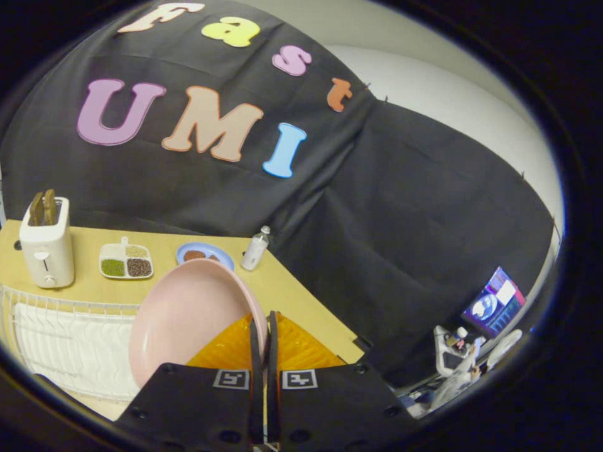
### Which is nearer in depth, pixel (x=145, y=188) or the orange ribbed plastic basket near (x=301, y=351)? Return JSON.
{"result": "orange ribbed plastic basket near (x=301, y=351)"}

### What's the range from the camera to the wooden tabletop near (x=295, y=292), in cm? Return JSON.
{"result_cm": 78.9}

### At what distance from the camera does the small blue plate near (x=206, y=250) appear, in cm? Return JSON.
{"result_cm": 72.6}

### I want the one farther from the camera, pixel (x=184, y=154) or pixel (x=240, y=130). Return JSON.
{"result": "pixel (x=240, y=130)"}

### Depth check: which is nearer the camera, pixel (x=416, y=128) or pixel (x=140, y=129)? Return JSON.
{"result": "pixel (x=140, y=129)"}

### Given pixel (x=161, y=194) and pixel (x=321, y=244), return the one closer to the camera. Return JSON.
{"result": "pixel (x=161, y=194)"}

